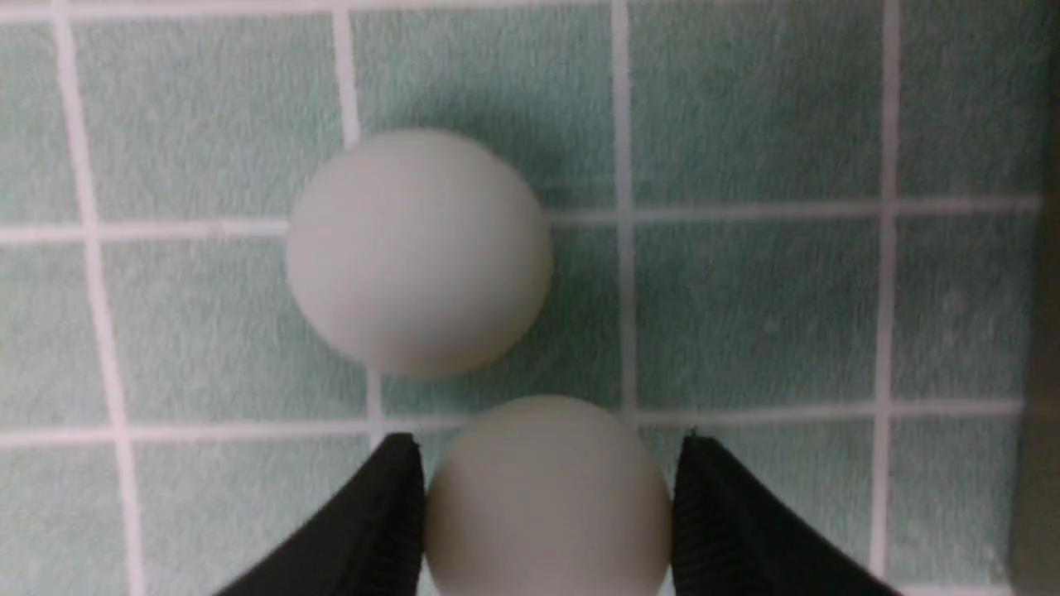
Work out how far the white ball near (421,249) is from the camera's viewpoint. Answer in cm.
Approx. 11.0cm.
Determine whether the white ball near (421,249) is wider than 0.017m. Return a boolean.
True
